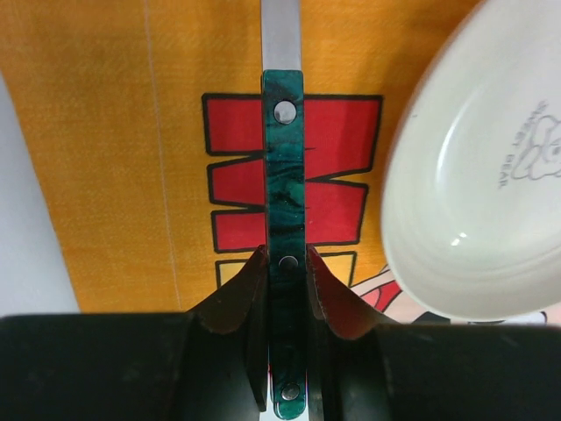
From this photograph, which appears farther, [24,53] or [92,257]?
[92,257]

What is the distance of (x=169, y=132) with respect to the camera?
0.132 metres

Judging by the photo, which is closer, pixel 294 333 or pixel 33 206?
pixel 294 333

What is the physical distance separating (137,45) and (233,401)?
0.113 meters

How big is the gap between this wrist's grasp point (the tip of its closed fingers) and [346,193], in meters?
0.042

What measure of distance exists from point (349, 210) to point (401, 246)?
31mm

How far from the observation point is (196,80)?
0.125 m

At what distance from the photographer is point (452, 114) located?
14.7cm

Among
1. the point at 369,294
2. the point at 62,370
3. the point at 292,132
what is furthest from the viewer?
the point at 369,294

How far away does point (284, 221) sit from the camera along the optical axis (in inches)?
4.11

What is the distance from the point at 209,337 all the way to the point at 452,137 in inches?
5.85

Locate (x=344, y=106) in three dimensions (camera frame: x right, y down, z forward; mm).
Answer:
(25, -43, 141)

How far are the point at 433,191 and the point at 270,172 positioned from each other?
0.335 ft

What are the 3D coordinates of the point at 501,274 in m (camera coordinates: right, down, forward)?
(0.133, 0.039, 0.209)

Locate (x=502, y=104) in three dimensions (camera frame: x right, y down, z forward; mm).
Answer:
(97, -47, 151)

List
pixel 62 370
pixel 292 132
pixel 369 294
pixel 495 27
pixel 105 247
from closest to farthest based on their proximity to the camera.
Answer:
pixel 62 370 < pixel 292 132 < pixel 495 27 < pixel 105 247 < pixel 369 294

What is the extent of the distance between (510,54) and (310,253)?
115 millimetres

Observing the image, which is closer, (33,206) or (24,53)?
(24,53)

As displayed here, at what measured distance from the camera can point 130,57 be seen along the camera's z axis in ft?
0.383

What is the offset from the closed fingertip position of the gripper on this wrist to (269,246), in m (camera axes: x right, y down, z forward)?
(-0.006, -0.008, -0.043)

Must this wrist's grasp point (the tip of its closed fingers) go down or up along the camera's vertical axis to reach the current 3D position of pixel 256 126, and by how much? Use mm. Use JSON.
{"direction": "up", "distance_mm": 53}

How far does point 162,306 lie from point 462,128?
17.0 cm

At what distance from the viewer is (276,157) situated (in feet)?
0.326

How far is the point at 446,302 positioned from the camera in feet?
0.630

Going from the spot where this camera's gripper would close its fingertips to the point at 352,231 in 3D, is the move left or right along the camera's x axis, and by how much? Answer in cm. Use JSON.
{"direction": "right", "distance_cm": 3.4}

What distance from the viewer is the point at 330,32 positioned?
0.411ft

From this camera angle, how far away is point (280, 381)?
4.38 inches
